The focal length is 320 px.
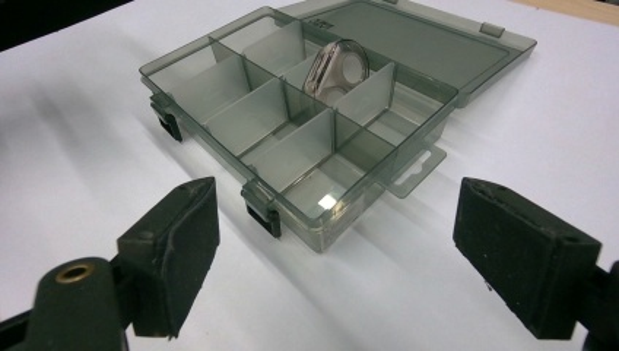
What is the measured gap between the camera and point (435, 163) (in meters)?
0.170

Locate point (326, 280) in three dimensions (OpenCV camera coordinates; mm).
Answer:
(9, 57, 172)

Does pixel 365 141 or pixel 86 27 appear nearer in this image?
pixel 365 141

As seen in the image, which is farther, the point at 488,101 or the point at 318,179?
the point at 488,101

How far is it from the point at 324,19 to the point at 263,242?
0.250 meters

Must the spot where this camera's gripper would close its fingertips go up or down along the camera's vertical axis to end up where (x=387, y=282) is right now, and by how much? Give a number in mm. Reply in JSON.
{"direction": "down", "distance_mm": 51}

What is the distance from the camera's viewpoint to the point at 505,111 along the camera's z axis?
23.9 centimetres

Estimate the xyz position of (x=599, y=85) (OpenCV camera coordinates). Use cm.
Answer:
(22.7, -7.0, 24.7)

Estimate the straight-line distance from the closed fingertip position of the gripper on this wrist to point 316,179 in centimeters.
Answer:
10.1

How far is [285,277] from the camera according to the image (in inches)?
6.89

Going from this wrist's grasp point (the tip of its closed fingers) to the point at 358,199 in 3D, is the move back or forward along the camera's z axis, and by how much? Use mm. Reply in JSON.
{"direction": "forward", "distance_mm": 51}

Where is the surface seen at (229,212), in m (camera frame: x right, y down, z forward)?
(-0.051, 0.024, 0.204)

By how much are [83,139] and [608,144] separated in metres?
0.391

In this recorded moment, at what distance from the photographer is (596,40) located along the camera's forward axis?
0.283 metres

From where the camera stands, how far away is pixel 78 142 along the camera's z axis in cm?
25.9

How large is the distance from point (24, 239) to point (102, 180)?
0.188 ft

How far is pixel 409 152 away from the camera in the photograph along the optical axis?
0.567 ft

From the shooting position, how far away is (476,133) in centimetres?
22.8

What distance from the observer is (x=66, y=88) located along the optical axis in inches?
12.18

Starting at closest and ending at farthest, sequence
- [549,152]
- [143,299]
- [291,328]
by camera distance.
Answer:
1. [143,299]
2. [291,328]
3. [549,152]

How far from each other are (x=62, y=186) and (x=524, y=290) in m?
0.280

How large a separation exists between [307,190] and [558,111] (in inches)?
7.74

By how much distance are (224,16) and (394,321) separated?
365 millimetres

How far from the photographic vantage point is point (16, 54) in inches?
14.12

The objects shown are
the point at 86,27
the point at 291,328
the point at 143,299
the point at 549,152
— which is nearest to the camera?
the point at 143,299

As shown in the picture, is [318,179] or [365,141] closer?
[365,141]

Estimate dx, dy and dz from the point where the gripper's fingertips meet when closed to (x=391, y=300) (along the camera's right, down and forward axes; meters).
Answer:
(0.034, 0.058, 0.050)
